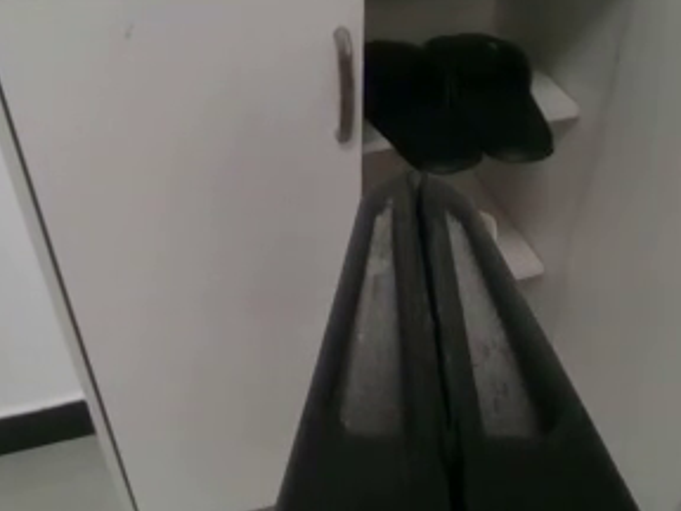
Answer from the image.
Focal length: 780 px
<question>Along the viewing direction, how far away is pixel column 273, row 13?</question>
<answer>Estimated at 455 mm.</answer>
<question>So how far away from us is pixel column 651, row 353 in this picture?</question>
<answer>Depth: 648 mm.</answer>
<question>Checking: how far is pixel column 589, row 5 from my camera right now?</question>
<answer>That's 618 mm.</answer>
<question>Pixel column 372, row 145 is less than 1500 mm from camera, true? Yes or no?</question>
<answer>yes</answer>
